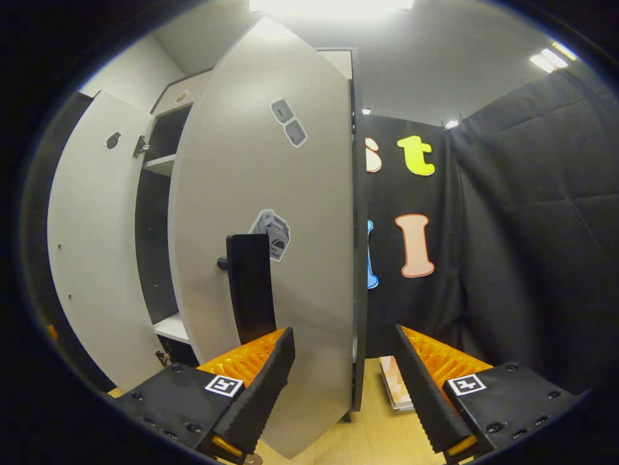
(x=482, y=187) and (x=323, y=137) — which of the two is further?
(x=482, y=187)

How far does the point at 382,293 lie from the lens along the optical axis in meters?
0.810

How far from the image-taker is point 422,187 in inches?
35.91

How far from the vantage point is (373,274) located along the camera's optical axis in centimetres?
81.3

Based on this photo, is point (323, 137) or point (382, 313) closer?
point (323, 137)

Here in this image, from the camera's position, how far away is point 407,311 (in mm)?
823

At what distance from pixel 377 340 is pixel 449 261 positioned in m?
0.547

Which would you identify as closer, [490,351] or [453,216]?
[490,351]

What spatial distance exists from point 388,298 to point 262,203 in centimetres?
75.9

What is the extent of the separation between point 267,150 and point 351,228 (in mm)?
172

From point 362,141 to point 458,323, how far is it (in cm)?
103.4

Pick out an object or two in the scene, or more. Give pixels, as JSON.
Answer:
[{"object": "black handle", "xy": [251, 288]}]

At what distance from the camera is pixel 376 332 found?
0.796 meters

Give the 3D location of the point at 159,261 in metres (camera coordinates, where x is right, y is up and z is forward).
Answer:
(-0.457, -0.090, 0.527)

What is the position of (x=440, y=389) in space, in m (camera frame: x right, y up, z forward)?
(0.053, -0.077, 0.055)

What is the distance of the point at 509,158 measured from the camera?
0.517m

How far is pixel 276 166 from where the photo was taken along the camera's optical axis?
0.875 feet

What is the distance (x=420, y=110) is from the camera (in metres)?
1.067
